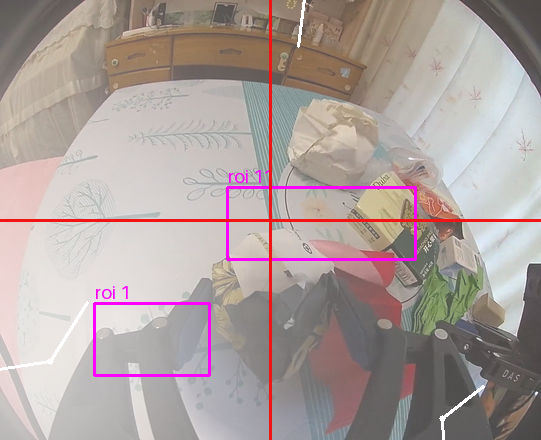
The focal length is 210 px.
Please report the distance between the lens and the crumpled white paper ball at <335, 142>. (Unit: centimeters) 15.0 cm
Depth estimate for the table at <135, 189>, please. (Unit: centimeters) 15.2 cm
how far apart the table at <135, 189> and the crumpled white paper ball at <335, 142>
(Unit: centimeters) 17.3 cm
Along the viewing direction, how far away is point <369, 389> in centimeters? 4.3 cm
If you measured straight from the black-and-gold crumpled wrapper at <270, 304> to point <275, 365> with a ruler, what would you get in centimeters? 2.9 cm
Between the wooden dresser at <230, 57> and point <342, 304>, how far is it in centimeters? 91.8 cm
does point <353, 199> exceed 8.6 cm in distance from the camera yep
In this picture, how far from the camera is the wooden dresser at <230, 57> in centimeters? 61.7 cm
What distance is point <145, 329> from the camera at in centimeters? 6.5 cm
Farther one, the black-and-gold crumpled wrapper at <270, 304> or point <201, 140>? point <201, 140>
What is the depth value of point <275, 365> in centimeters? 8.0 cm
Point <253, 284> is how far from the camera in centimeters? 9.8 cm
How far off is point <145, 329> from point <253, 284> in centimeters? 5.5 cm
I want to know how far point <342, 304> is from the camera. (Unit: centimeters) 9.1 cm
